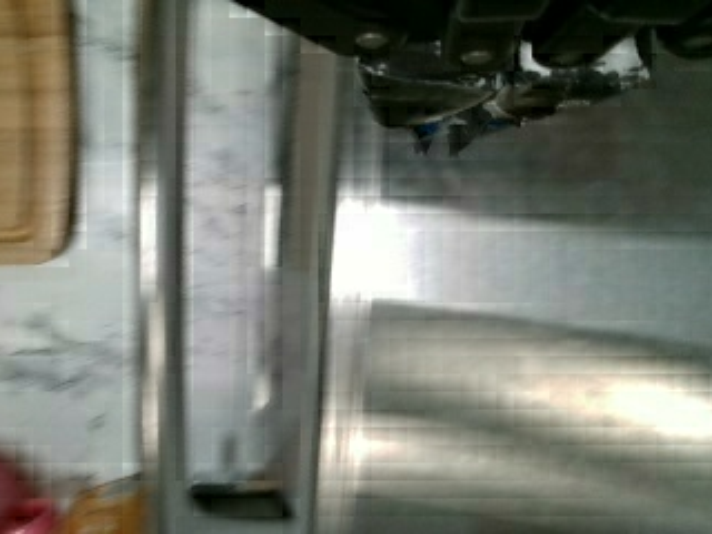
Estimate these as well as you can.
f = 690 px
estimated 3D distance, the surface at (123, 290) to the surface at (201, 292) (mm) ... 50
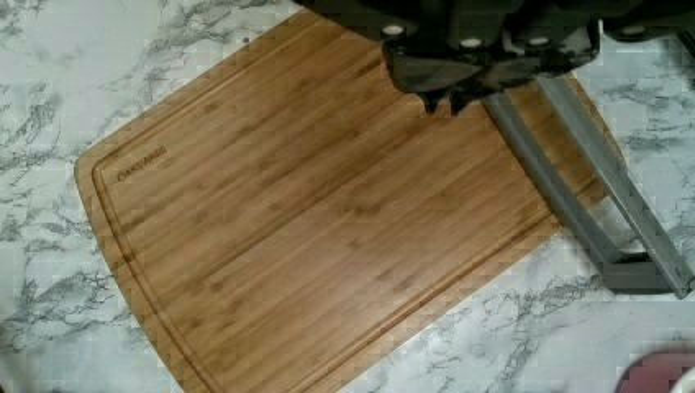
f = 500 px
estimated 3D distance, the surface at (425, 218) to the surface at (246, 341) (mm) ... 180
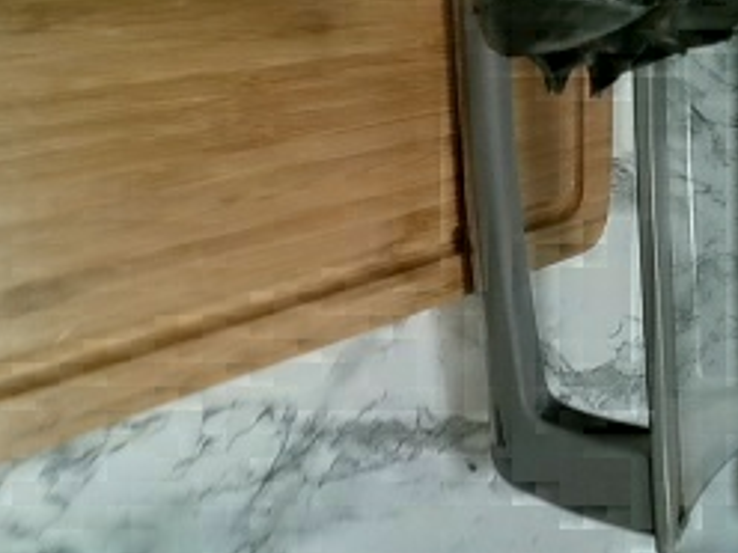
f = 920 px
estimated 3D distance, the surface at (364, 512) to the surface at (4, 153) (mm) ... 165
